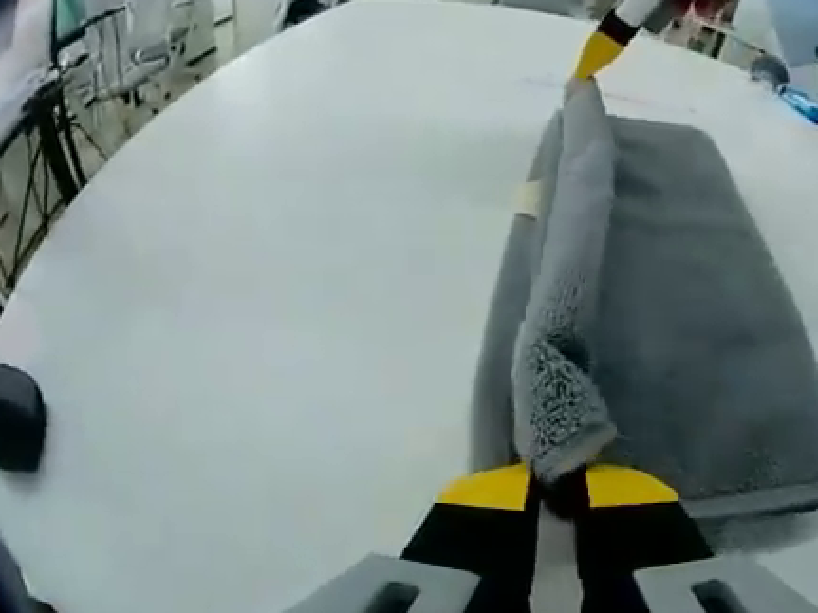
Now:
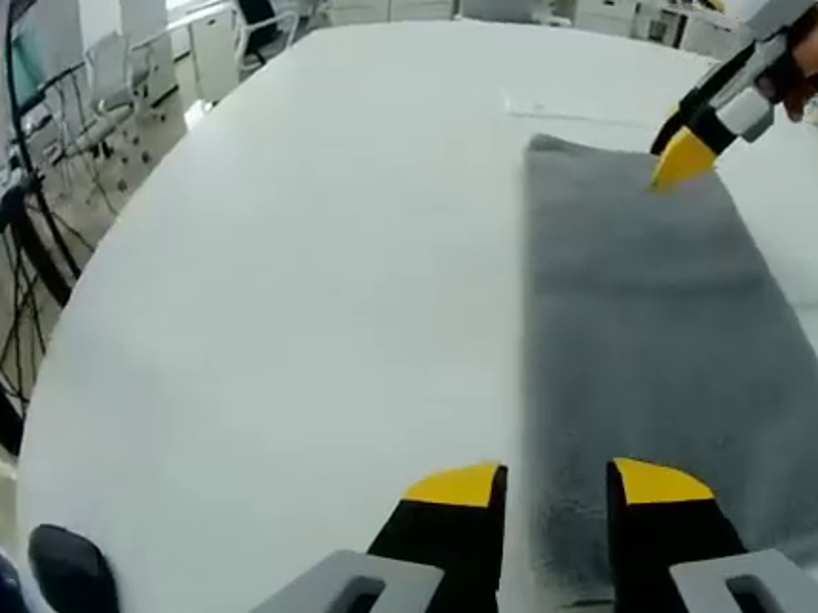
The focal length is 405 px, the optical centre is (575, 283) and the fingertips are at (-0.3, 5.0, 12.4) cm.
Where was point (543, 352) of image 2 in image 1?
[515, 282]
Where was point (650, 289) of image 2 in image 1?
[631, 227]
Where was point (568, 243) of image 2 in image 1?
[552, 181]
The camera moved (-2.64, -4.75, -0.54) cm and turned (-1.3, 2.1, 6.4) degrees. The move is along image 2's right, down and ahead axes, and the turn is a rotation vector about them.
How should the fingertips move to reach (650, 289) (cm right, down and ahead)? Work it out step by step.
In image 1: (631, 227)
Lens distortion: small
Corrected for the turn = (631, 227) rotated by (1.3, -2.1, -6.4) degrees = (609, 213)
Parallax in y = 213 - 289 = -76 px
Pixels from centre = 213 - 283 = -70 px
Depth = (focal length * move down - pixels from centre * move ahead) / parallax = (405 * (-4.75) - (-70) * (-0.54)) / (-76) = (-1923.75 - 37.8) / (-76) = -1961.55 / (-76) = 25.8 cm
Right of the camera = (x - centre x) * depth / focal length = (650 - 575) * 25.8 / 405 = 4.8 cm
Down from the camera = (y - centre y) * depth / focal length = (289 - 283) * 25.8 / 405 = 0.4 cm
Offset = (right, down, depth) - fingertips = (4.8, 0.4, 25.8) - (-0.3, 5.0, 12.4) = (5.1, -4.6, 13.4) cm
Between the fingers? no
